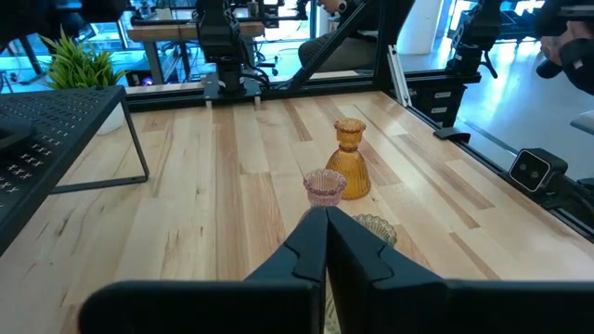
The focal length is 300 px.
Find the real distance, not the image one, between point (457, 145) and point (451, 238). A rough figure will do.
25 cm
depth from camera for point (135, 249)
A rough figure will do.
33 cm
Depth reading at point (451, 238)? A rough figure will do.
34 cm
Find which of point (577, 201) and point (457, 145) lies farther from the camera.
Point (457, 145)
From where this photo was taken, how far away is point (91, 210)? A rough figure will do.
39 cm
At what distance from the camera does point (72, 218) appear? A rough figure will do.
38 cm
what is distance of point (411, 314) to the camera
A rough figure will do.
4 cm
